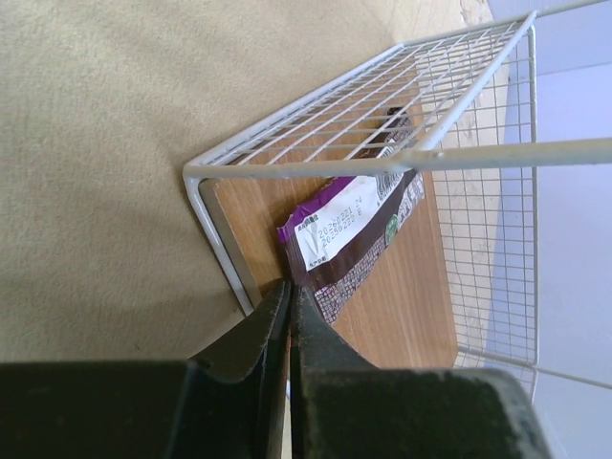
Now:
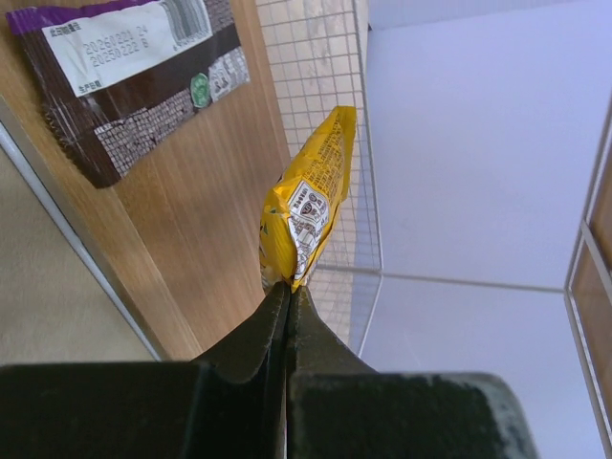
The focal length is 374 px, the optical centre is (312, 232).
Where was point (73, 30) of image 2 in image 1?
[312, 221]
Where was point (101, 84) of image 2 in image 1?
[326, 258]
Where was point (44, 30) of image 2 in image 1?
[295, 229]
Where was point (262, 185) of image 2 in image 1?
[422, 285]
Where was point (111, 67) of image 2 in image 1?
[334, 242]
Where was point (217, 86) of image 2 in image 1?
[402, 216]
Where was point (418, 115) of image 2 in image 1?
[572, 174]
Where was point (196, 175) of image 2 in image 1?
[374, 297]
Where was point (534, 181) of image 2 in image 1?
out of view
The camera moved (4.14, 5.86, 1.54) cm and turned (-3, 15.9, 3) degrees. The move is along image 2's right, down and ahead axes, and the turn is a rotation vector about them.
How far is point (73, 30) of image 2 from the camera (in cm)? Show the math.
Same point in image 1: (312, 221)
Lens distortion: small
Without the rotation = (312, 221) rotated by (3, -15.9, -3) degrees = (204, 203)
Parallax in y = 203 - 30 = 173 px
Pixels from centre = 203 - 232 = -29 px
Depth = (focal length × move down - pixels from centre × move ahead) / parallax = (374 × 5.86 - (-29) × 1.54) / 173 = (2191.64 - (-44.66)) / 173 = 2236.3 / 173 = 12.9 cm
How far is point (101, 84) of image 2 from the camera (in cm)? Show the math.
Same point in image 1: (326, 258)
Lens distortion: small
Without the rotation = (326, 258) rotated by (3, -15.9, -3) degrees = (221, 241)
Parallax in y = 241 - 84 = 157 px
Pixels from centre = 241 - 232 = 9 px
Depth = (focal length × move down - pixels from centre × move ahead) / parallax = (374 × 5.86 - 9 × 1.54) / 157 = (2191.64 - 13.86) / 157 = 2177.78 / 157 = 13.9 cm
